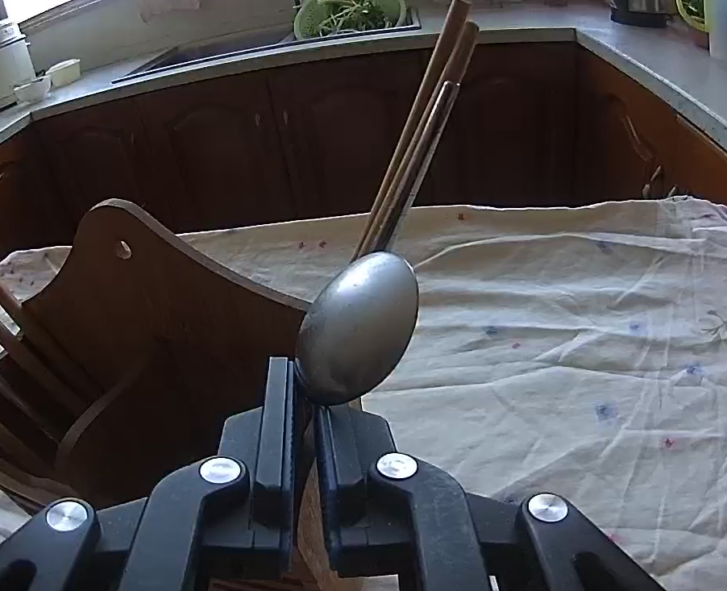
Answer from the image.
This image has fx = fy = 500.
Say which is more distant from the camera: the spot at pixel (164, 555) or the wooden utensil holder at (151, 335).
Of the spot at pixel (164, 555) and the wooden utensil holder at (151, 335), the one with the larger depth is the wooden utensil holder at (151, 335).

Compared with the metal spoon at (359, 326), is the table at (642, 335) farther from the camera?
yes

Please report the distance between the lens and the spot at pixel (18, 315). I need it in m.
The spot at pixel (18, 315) appears at a camera distance of 0.170 m.

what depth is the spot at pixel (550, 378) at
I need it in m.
The camera sees the spot at pixel (550, 378) at a depth of 0.293 m.

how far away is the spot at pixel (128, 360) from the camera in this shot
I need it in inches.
Along the camera's viewing axis, the spot at pixel (128, 360) is 6.7 in out.

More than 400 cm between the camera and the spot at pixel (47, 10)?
no

